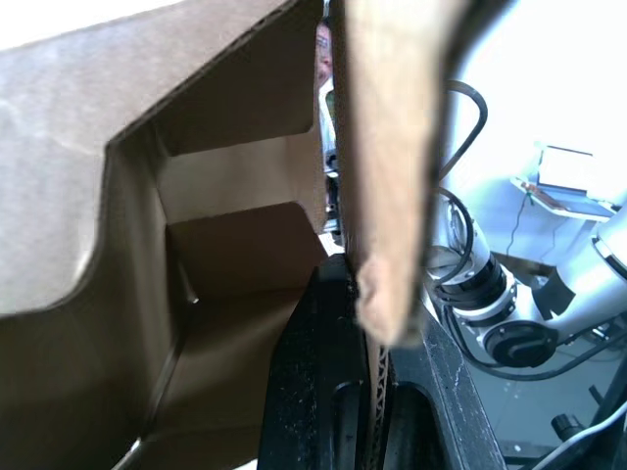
Pick the farther one: the spot at pixel column 424, row 431 or the spot at pixel column 148, row 429.

spot at pixel column 148, row 429

please estimate depth for the spot at pixel column 565, row 329
Measure in centimetres.

35.6

Can you tell how far the spot at pixel column 291, row 399 is from the camera, in centimetres?

6.1

is the spot at pixel column 410, row 399 further away than 15 centimetres from cam

no

How much distance separates the camera from the spot at pixel column 583, row 272, in centimetres?

33.7

How far away does the spot at pixel column 373, row 23 sit from the point where this was shot, in centimetres?

6.2

How much is the distance from the spot at pixel column 373, row 23 to the spot at pixel column 410, row 399, in centimetres?

6.1

